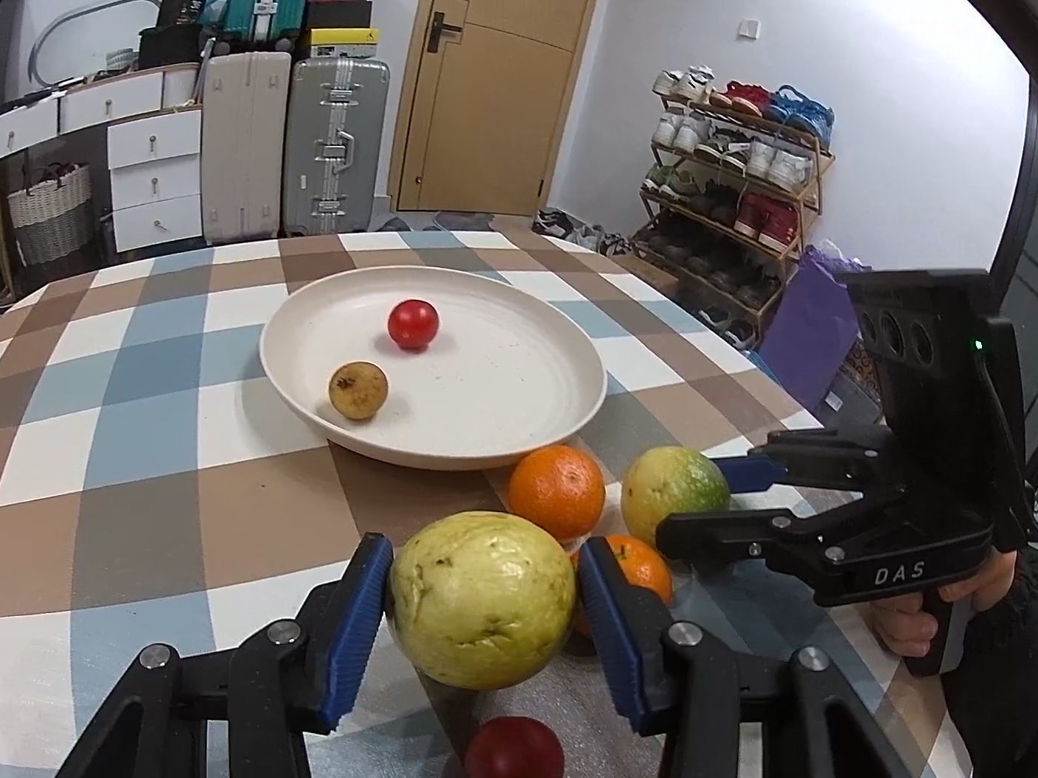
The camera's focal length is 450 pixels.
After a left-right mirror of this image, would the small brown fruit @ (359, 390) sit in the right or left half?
Right.

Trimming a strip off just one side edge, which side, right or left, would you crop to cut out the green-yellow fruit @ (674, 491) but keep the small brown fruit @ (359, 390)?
Right.

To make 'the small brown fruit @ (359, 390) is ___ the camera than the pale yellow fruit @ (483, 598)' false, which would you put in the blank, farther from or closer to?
Closer to.

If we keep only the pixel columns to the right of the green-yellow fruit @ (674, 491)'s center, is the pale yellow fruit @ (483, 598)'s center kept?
No.

